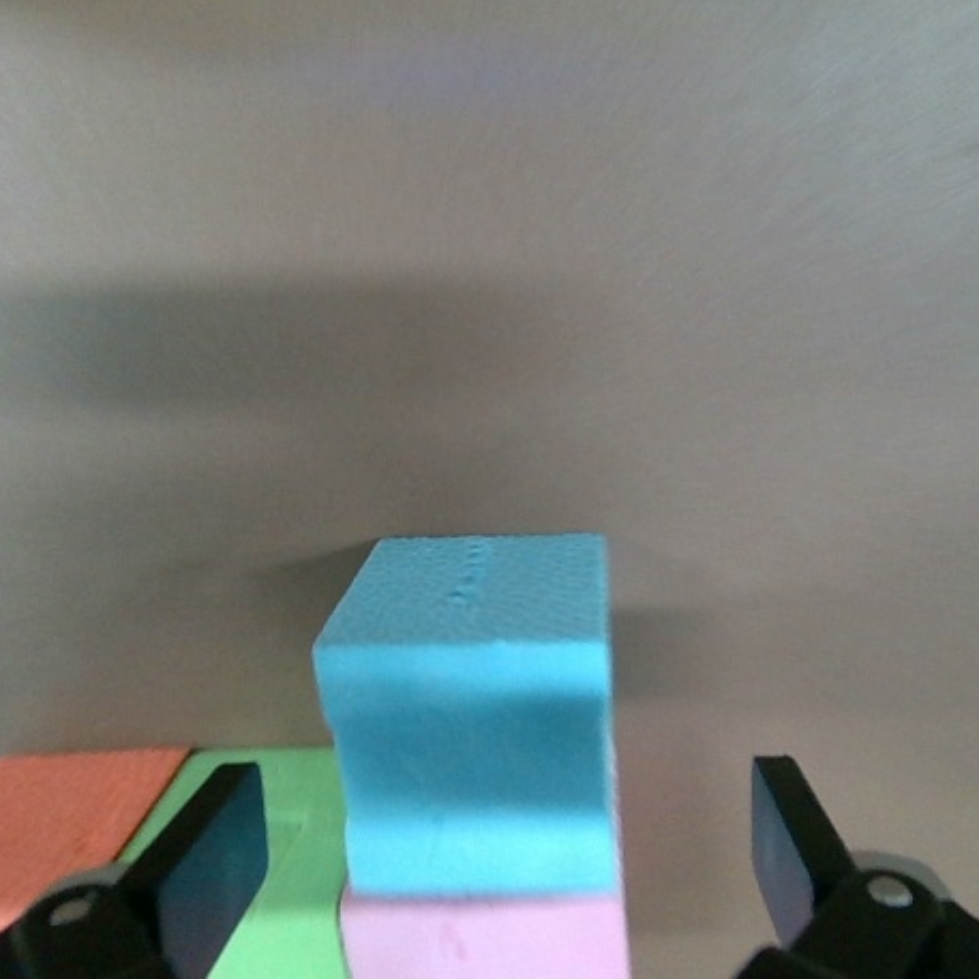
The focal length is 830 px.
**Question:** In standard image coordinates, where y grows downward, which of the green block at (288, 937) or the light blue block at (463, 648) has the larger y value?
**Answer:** The green block

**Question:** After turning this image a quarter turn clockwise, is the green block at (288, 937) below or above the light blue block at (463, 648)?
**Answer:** Above

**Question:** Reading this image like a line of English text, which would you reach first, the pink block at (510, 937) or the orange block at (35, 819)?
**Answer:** The orange block

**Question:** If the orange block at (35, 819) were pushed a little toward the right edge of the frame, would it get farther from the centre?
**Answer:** No

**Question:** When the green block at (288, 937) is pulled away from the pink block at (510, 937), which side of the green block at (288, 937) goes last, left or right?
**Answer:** Right

